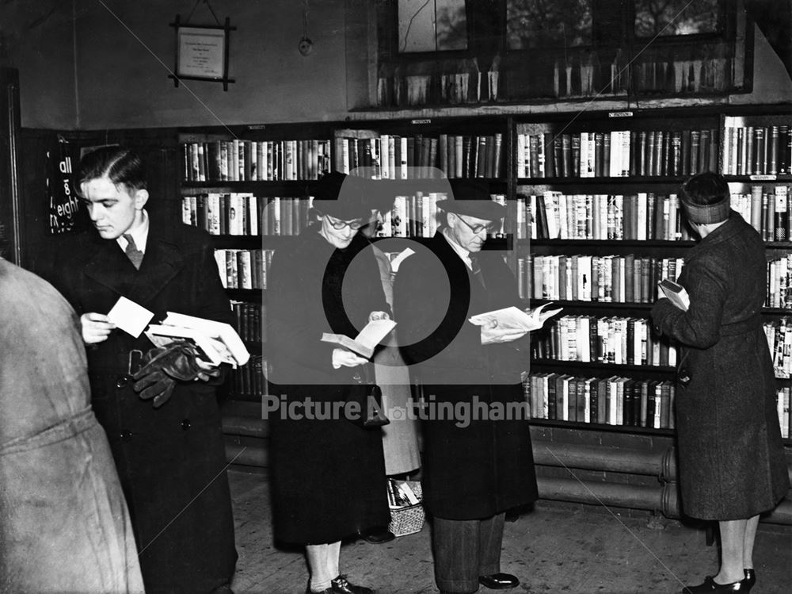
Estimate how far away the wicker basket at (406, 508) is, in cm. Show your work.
Endpoints: (405, 480), (407, 536)
True span ≈ 28.0 cm
Apparent span = √((407 − 405)² + (536 − 480)²) = 56 px
Focal length ≈ 870 px
Distance from the camera = focal length × true span / apparent span = 870 × 28.0 / 56 = 435.0 cm
